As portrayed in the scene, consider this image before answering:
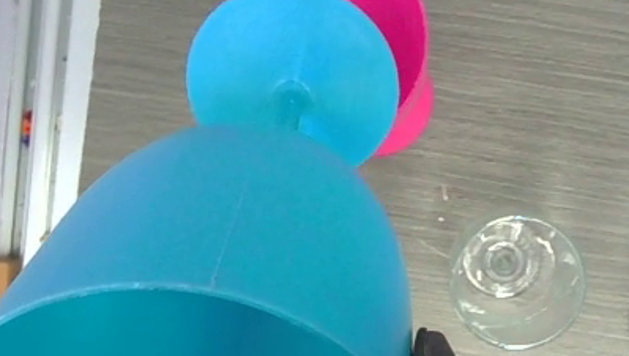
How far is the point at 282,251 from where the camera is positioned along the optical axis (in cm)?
10.5

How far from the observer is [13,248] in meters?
0.539

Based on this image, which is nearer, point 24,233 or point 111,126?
point 111,126

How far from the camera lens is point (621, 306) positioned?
413 millimetres

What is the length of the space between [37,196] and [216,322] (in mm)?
392

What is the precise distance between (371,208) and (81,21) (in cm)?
41.1

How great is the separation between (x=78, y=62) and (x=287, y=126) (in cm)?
29.7

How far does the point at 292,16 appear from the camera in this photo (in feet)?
0.775

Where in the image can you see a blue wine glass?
(205,285)

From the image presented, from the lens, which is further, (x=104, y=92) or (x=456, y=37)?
(x=104, y=92)

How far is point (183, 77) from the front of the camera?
18.60 inches

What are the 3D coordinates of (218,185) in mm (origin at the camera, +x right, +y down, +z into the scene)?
(-16, 1, 118)

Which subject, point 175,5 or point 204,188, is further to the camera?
point 175,5

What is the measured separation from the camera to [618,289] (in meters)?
0.413

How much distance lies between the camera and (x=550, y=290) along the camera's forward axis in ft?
1.018

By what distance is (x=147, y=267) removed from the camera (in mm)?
98

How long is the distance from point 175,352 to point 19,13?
0.450 meters

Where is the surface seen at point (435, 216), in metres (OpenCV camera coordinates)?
(0.080, 0.025, 0.438)

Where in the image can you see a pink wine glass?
(377, 18)
